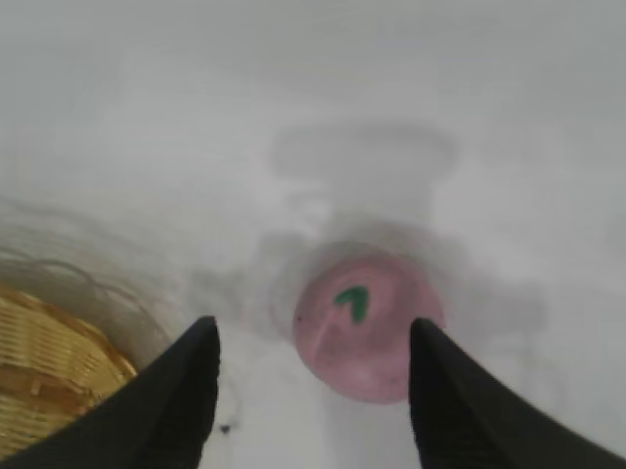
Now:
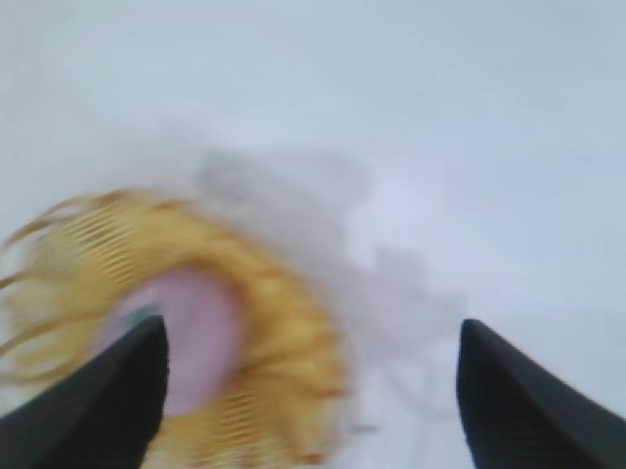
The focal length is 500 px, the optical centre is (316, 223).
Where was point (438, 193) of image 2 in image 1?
[238, 195]
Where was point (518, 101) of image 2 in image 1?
[292, 81]
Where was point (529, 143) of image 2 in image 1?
[315, 121]
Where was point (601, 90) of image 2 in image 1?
[375, 46]
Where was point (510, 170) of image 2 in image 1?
[302, 154]
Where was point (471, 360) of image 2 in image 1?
on the gripper
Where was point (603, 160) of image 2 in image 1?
[398, 120]
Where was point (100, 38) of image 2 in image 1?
out of view
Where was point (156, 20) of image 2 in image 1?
out of view
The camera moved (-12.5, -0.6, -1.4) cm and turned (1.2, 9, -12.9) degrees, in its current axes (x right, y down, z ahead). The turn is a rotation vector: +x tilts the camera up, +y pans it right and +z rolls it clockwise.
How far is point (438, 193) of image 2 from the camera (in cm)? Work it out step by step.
Match in image 1: (238, 195)
Lens distortion: small
Corrected for the turn = (238, 195) rotated by (-1.2, -9, 12.9) degrees = (163, 178)
Shift in x = 163 − 438 = -275 px
Pixels from centre = 163 − 316 = -153 px
Depth = (focal length × move right − pixels from centre × move ahead) / shift = (500 × (-12.5) − (-153) × (-1.4)) / (-275) = (-6250 − 214.2) / (-275) = -6464.2 / (-275) = 23.5 cm
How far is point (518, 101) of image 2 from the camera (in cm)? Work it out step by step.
Match in image 1: (292, 81)
Lens distortion: small
Corrected for the turn = (292, 81) rotated by (-1.2, -9, 12.9) degrees = (245, 80)
Shift in x = 245 − 518 = -273 px
Pixels from centre = 245 − 316 = -71 px
Depth = (focal length × move right − pixels from centre × move ahead) / shift = (500 × (-12.5) − (-71) × (-1.4)) / (-273) = (-6250 − 99.4) / (-273) = -6349.4 / (-273) = 23.3 cm
